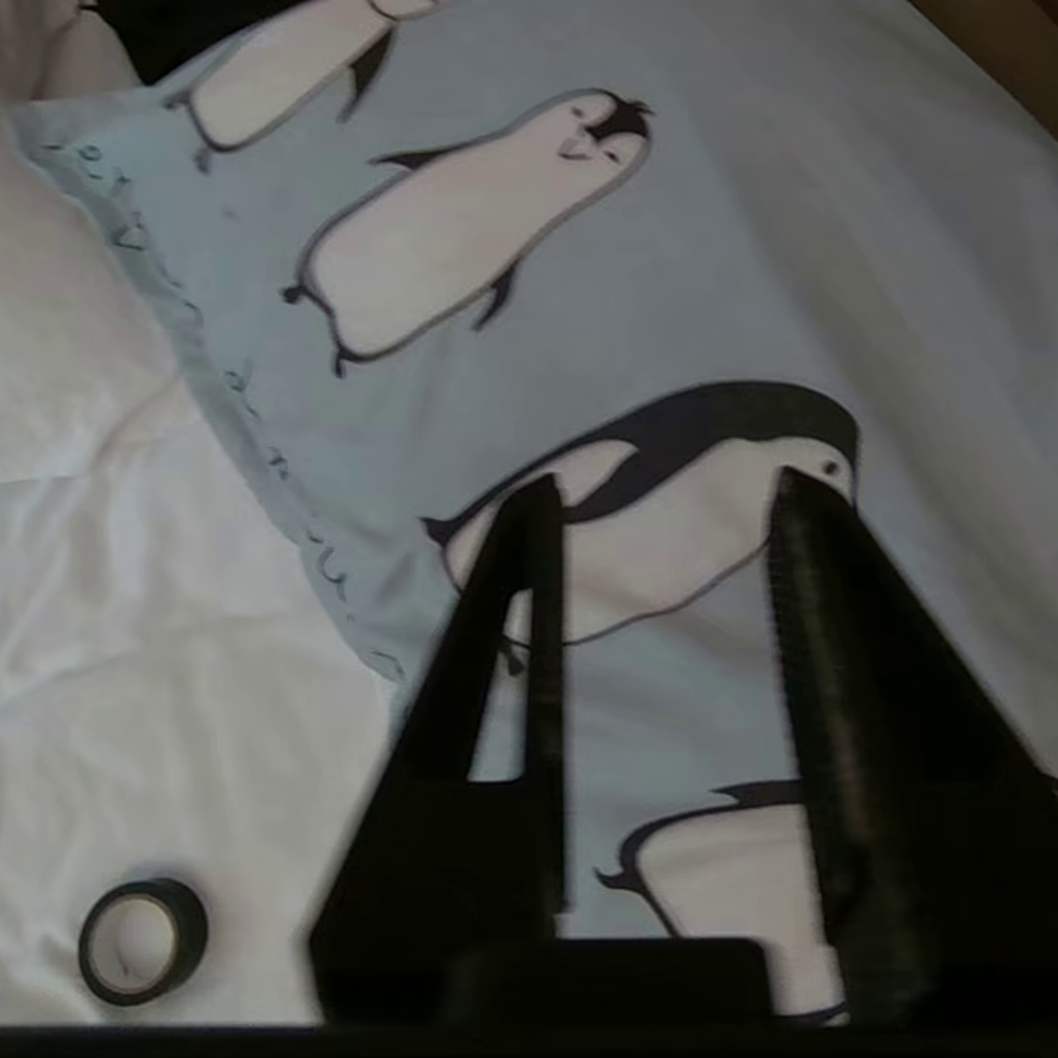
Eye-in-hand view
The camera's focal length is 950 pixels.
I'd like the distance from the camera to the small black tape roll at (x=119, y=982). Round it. I'd say 44 cm.
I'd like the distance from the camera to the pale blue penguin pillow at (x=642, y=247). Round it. I'd say 28 cm.
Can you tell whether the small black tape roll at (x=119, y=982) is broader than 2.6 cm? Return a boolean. true
